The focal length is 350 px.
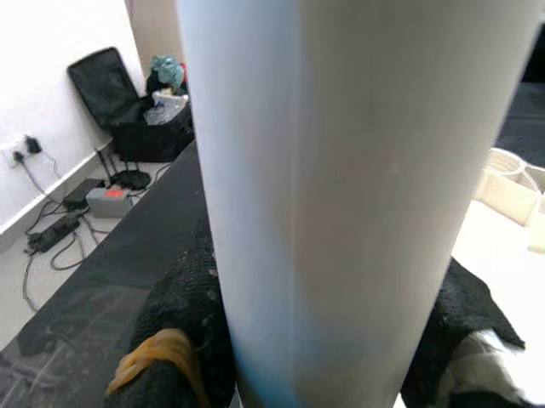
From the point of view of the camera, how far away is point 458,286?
0.063m

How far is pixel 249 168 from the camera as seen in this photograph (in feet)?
0.169

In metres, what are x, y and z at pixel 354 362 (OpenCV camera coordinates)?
(0.013, 0.026, 0.056)

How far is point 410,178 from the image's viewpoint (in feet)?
0.157

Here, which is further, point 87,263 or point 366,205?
point 87,263

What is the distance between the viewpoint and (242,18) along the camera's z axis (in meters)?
0.042

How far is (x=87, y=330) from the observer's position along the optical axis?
0.201 metres

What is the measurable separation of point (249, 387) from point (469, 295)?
43mm

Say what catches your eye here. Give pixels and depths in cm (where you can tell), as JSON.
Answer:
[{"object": "leg", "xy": [341, 196], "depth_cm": 4.9}, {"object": "black bag", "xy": [116, 85]}, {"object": "power strip", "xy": [54, 233]}]

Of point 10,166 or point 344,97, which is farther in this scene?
point 10,166

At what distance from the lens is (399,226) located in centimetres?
5.2

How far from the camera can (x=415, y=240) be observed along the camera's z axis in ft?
0.177

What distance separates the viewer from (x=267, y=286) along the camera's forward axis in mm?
60

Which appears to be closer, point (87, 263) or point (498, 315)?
point (498, 315)

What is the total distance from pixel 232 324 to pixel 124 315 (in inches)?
6.96

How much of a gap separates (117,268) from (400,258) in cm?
22.7

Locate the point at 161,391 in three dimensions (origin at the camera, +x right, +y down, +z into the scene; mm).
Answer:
(-19, 32, 58)
